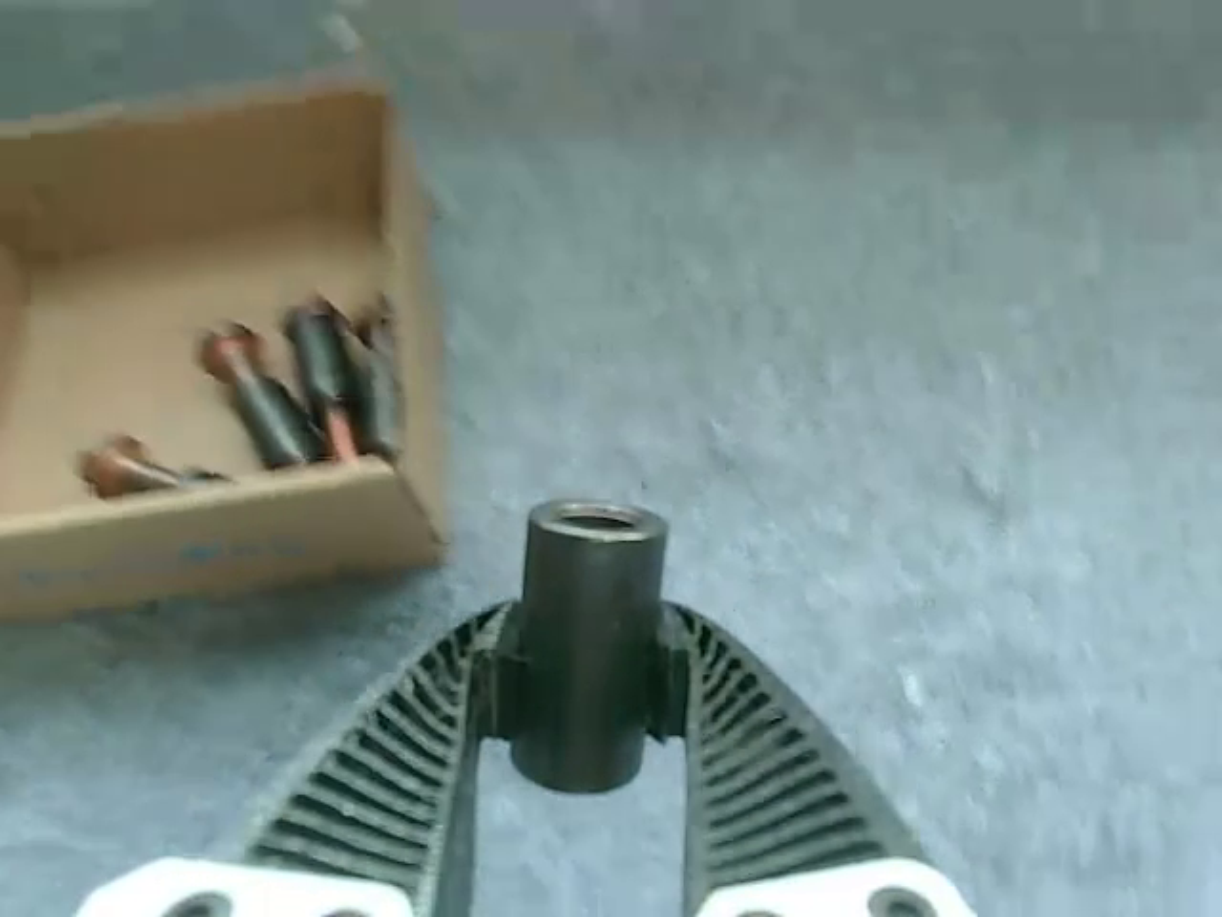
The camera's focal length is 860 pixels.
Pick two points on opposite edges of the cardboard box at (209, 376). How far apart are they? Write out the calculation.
Actual size ≈ 15.4 cm
Edge pixels: (179, 99), (233, 589)
Apparent size = √((233 − 179)² + (589 − 99)²) = 493 px
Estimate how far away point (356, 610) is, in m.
0.249
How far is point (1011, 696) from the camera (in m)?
0.222
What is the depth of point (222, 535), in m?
0.225
